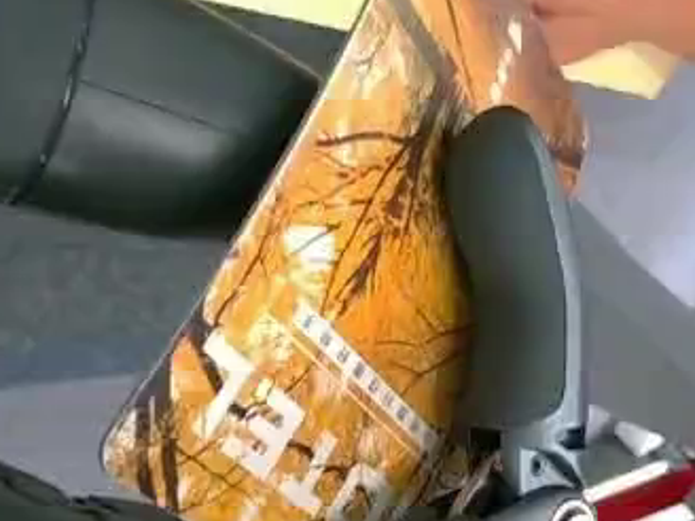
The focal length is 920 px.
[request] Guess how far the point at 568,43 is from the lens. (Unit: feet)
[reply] 1.7 ft
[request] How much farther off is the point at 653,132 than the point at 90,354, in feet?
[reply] 2.1 ft
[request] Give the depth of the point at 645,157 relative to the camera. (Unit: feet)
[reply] 8.0 ft
